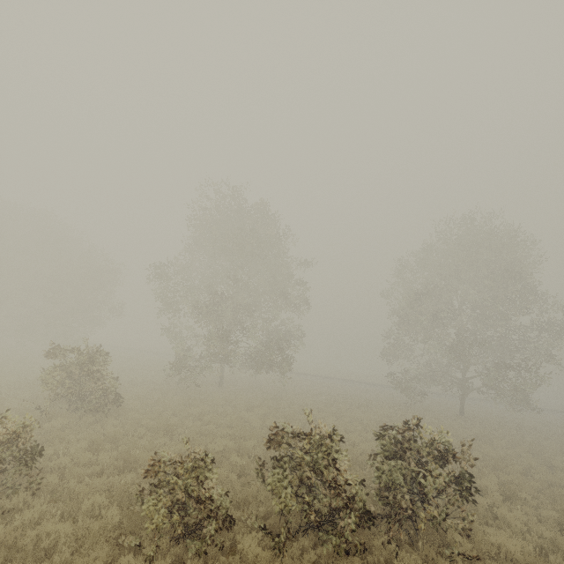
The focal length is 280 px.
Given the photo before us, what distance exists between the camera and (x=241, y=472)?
33.6 ft

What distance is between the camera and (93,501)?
7.38 metres

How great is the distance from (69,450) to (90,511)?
4133mm

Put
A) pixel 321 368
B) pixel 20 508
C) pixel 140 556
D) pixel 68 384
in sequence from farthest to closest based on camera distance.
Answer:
pixel 321 368 → pixel 68 384 → pixel 20 508 → pixel 140 556

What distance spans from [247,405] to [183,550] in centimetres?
1282

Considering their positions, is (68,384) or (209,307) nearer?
(68,384)

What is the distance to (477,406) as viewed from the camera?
35.0 meters

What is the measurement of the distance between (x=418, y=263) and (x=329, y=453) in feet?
83.8

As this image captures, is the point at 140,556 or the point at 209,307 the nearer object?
the point at 140,556

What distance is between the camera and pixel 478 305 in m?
24.0

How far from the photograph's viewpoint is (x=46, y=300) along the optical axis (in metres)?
30.4

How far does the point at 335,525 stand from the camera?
22.8ft

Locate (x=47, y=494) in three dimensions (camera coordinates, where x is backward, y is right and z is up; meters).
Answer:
(-7.38, -6.14, -5.57)

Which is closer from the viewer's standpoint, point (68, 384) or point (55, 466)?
point (55, 466)

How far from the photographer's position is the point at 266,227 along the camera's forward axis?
960 inches

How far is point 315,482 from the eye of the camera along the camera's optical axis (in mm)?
7012

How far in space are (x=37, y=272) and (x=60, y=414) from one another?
28482mm

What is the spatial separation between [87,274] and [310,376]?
3161 centimetres

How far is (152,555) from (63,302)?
33.4 meters

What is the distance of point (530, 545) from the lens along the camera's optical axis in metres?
7.35

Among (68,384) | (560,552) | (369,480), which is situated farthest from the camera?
(68,384)
